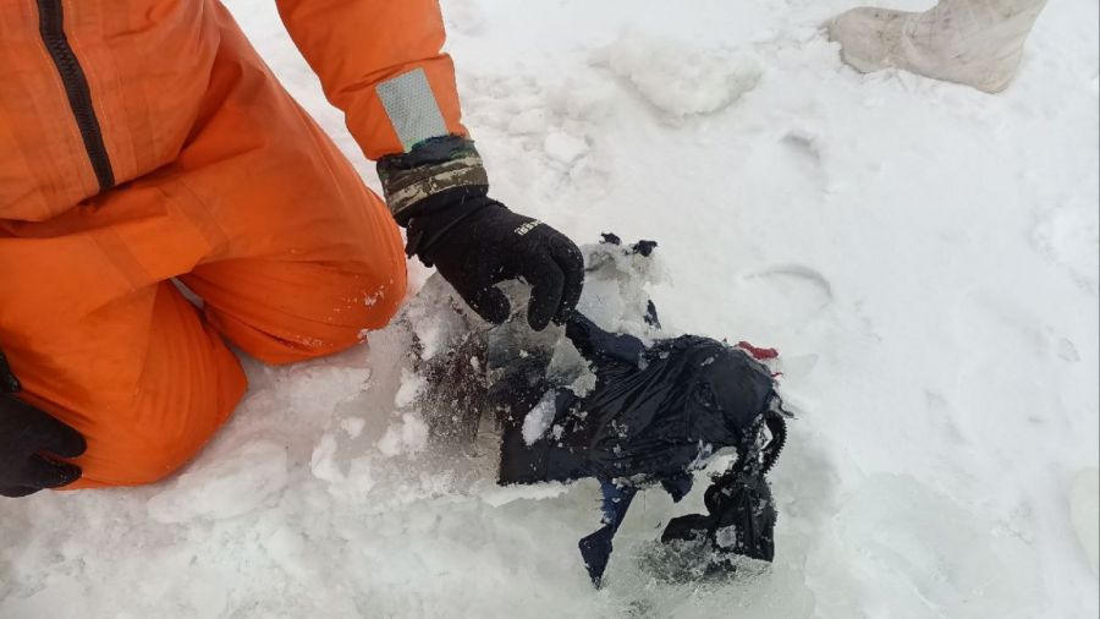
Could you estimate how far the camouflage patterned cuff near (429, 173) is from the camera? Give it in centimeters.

111.6 centimeters.

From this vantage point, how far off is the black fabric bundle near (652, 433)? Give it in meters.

1.034 meters.

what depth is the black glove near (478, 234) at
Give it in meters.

1.094 meters.

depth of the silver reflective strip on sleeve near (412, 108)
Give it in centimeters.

111.5 centimeters.

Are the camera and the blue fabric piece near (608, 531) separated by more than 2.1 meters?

No.

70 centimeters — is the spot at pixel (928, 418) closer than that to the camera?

No.

